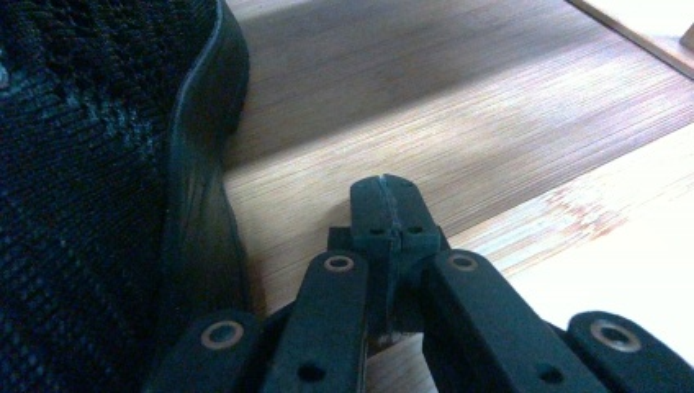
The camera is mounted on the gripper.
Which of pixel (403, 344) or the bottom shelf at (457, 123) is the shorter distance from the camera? pixel (403, 344)
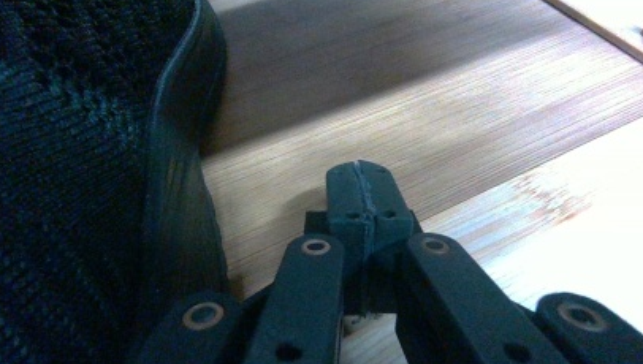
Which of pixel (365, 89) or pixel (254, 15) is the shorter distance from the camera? pixel (365, 89)
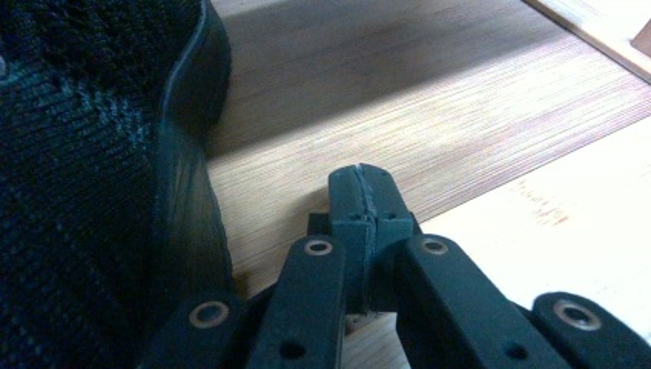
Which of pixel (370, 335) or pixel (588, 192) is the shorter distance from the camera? pixel (370, 335)
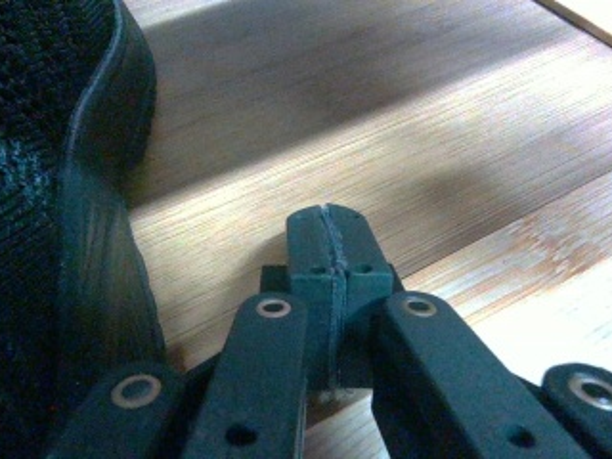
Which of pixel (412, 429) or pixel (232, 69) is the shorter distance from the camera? pixel (412, 429)
